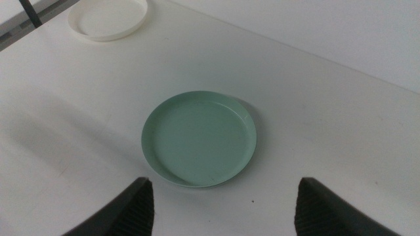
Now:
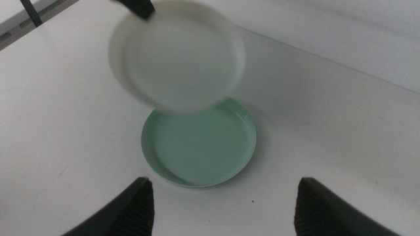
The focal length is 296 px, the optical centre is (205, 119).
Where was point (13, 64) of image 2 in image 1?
[13, 65]
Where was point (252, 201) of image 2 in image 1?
[253, 201]
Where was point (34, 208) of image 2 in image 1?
[34, 209]
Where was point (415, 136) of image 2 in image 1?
[414, 136]
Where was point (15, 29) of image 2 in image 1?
[15, 30]
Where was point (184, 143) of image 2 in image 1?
[184, 143]
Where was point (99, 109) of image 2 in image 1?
[99, 109]
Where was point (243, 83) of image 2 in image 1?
[243, 83]
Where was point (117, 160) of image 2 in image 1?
[117, 160]
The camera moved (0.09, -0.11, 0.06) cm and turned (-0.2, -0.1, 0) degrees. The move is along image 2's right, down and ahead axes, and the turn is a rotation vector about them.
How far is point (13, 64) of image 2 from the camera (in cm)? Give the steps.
Match in image 1: (13, 65)
Lens distortion: small
With the camera's turn undone = (13, 65) rotated by (0.2, 0.1, 0) degrees = (14, 64)
Parallax in x = 14 - 13 = 1 px, too small to triangulate
Depth ≈ 63.8 cm
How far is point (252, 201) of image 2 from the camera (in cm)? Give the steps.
Match in image 1: (253, 201)
Lens distortion: small
With the camera's turn undone = (253, 201) rotated by (0.2, 0.1, 0) degrees = (253, 200)
Parallax in x = 253 - 252 = 1 px, too small to triangulate
Depth ≈ 42.4 cm
